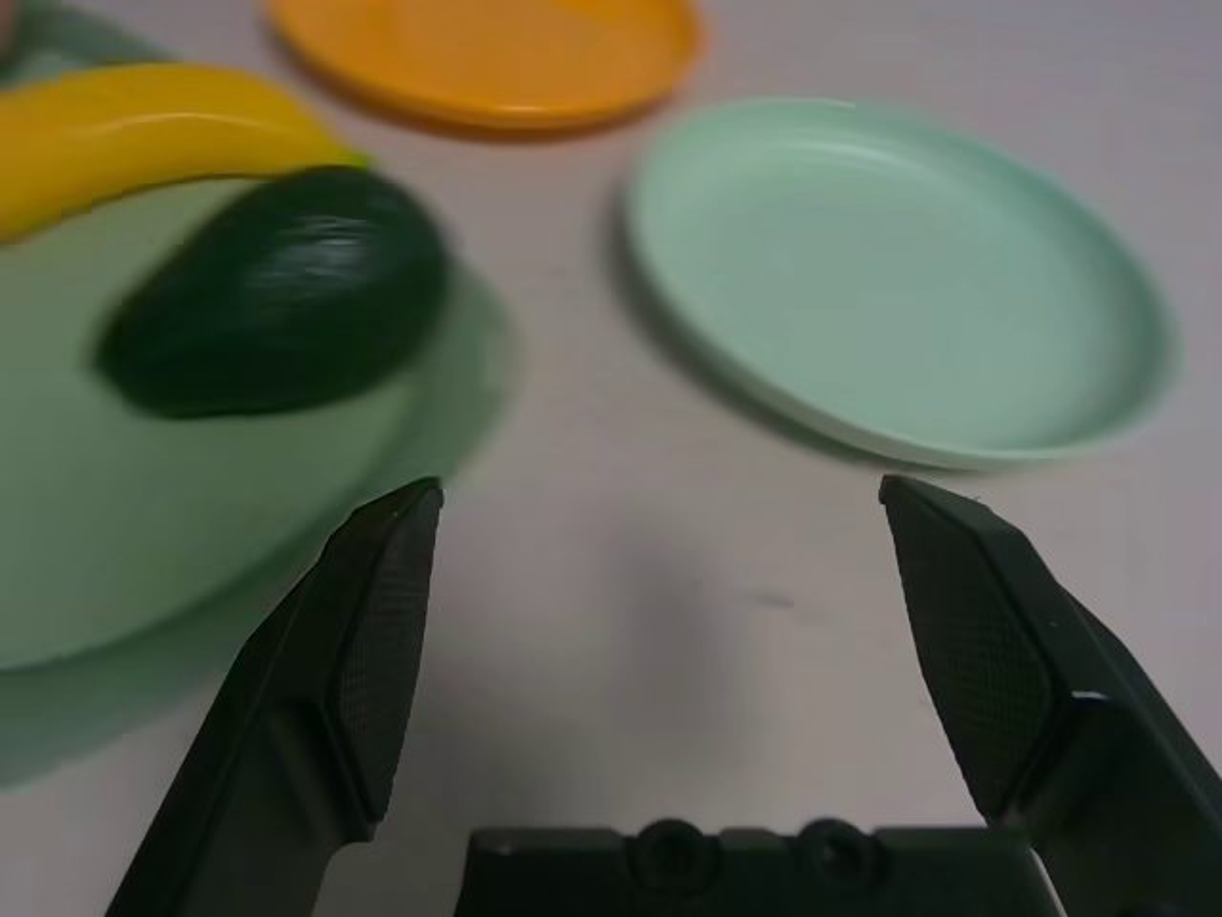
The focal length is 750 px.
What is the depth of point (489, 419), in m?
0.225
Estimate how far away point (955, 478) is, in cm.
24.3
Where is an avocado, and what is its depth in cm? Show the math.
Pixel: (289, 289)
Edge pixels: (162, 415), (413, 200)
Size in pixels = sqrt((413 - 162)**2 + (415 - 200)**2) = 330 px
Actual size ~ 9.2 cm
Distance = focal length * actual size / size in pixels = 750 * 9.2 / 330 = 20.9 cm
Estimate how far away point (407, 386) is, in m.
0.226
